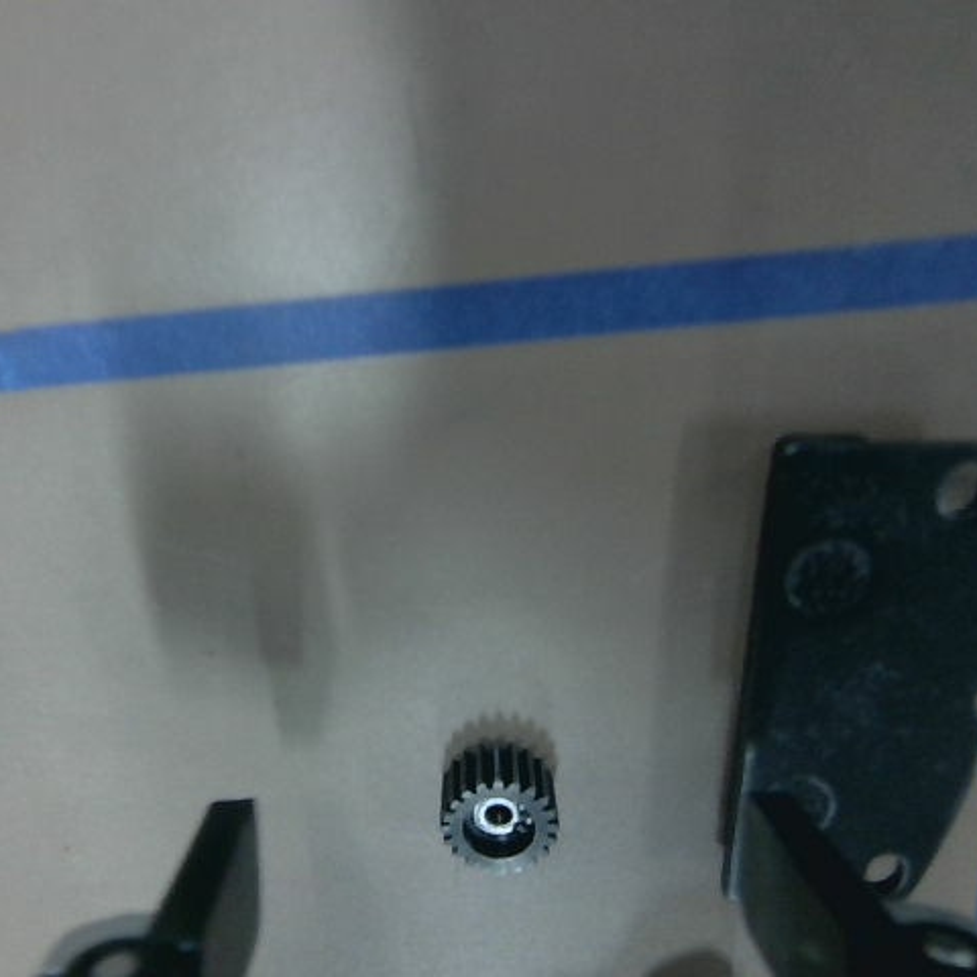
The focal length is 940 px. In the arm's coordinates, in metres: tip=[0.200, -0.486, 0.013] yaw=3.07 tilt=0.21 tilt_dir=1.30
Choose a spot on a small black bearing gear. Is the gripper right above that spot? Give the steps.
Small black bearing gear: at (495, 805)
Going straight down, the gripper lands at: (494, 787)
Error right in the image: about 0.000 m
Error up in the image: about -0.005 m
Image right, in the arm's axes = (cos(yaw), sin(yaw)) = (cos(3.07), sin(3.07)) = (-0.997, 0.072)
Image up, in the arm's axes = (-sin(yaw), cos(yaw)) = (-0.072, -0.997)
Move = error right * image right + error up * image up = 0.000 * (-0.997, 0.072) + (-0.005) * (-0.072, -0.997) = (0.000, 0.005) m
Target = tip + move = (0.200, -0.486) + (0.000, 0.005) = (0.200, -0.481) m
Length of the move = sqrt(0.000^2 + 0.005^2) = 0.005 m
Lined up (within 0.02 m)? 0.005 < 0.02, so yes
